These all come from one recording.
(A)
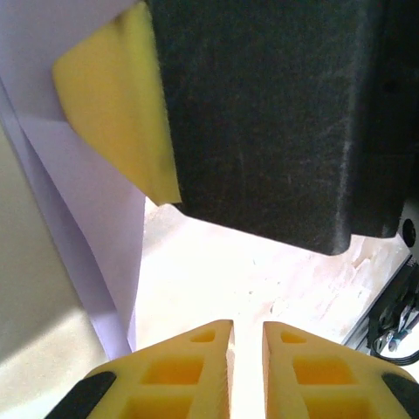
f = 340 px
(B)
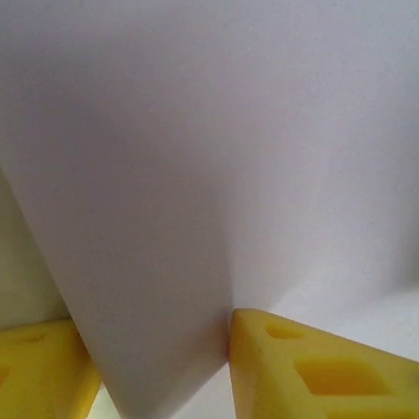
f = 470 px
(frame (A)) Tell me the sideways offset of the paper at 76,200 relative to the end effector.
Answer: left 45 mm
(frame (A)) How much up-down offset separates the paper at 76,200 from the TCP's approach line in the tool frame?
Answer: up 36 mm
